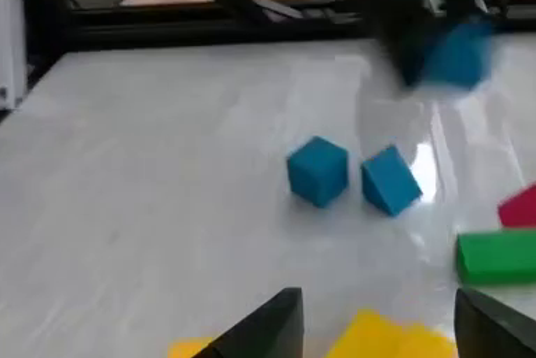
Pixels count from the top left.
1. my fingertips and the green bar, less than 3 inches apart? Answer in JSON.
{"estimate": false}
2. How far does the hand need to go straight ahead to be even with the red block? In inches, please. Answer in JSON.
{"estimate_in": 6.2}
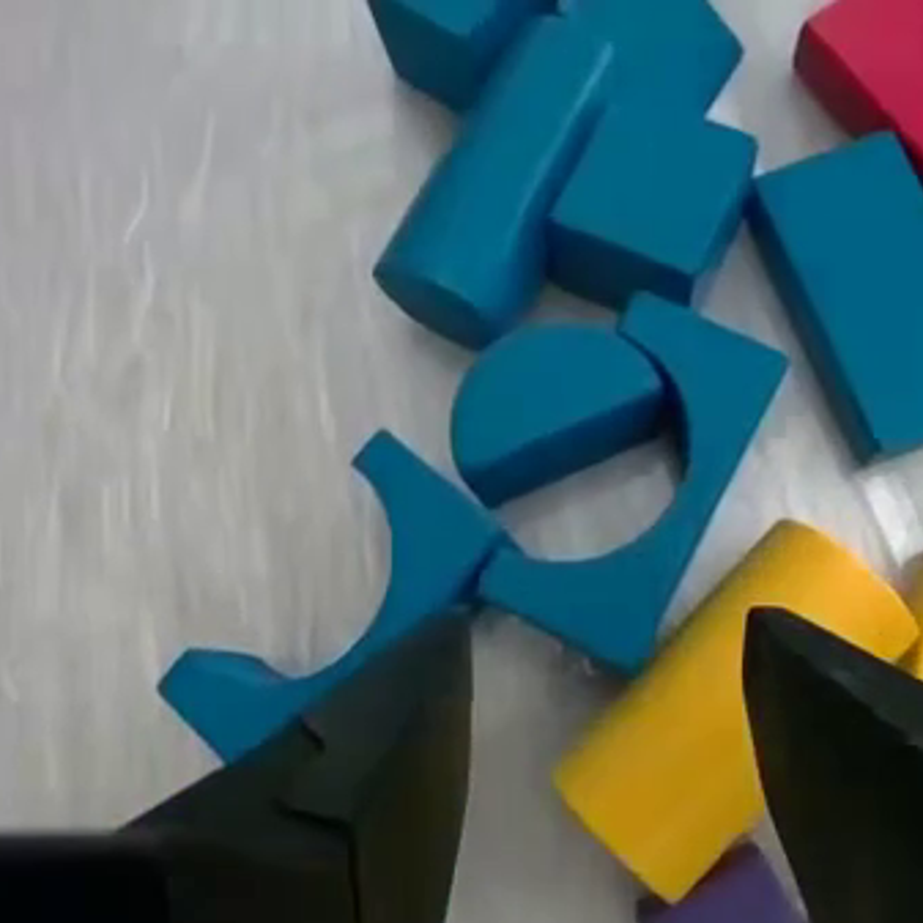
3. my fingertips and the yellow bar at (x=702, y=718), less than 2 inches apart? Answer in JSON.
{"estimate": true}
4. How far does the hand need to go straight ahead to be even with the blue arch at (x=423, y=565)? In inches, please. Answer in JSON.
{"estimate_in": 1.6}
